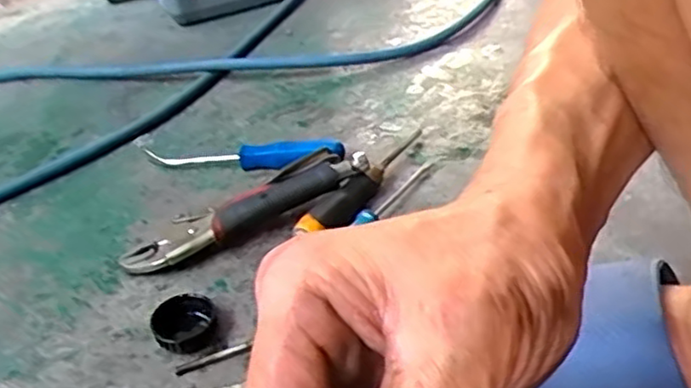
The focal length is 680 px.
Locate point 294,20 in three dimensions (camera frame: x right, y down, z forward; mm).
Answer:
(-69, -238, 933)

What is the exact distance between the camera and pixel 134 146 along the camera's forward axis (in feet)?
2.261

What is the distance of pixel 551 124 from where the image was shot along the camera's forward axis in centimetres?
23.2

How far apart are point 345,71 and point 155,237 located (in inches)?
13.44

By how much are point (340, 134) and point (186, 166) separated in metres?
0.155

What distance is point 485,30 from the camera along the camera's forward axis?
870mm

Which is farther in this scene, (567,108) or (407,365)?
(567,108)

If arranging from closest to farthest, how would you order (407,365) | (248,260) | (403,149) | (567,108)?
(407,365) < (567,108) < (248,260) < (403,149)

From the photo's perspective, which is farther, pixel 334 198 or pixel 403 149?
pixel 403 149

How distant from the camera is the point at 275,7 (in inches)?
37.75

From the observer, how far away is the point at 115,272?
54.6cm

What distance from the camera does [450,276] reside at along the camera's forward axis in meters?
0.167

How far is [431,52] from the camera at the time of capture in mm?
835

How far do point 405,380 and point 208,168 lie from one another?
1.735ft

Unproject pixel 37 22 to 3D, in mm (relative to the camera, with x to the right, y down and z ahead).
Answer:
(-457, -255, 1009)

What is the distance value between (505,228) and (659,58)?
9.3 cm

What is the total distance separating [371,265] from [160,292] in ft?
1.270

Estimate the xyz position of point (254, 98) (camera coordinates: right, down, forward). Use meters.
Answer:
(-0.103, -0.108, 0.770)

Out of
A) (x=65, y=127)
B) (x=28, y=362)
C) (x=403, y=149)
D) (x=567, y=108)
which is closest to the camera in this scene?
(x=567, y=108)

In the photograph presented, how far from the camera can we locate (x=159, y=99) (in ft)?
2.563

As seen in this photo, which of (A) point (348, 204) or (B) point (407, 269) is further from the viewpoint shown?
(A) point (348, 204)

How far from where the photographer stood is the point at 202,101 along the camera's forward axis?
2.483ft

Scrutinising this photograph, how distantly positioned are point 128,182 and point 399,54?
1.202 feet
